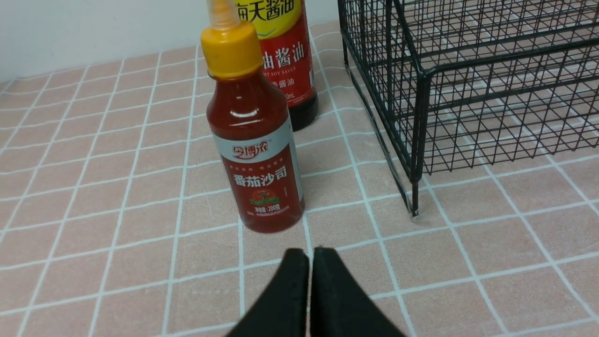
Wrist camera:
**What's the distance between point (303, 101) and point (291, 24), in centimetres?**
7 centimeters

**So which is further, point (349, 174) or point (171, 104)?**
point (171, 104)

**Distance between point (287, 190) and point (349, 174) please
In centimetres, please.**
7 centimeters

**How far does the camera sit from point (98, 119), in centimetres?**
45 centimeters

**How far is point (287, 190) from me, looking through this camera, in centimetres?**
29 centimeters

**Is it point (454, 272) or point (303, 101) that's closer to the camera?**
point (454, 272)

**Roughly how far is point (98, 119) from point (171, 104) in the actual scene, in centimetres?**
8 centimeters

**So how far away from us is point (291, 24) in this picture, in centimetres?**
33 centimeters

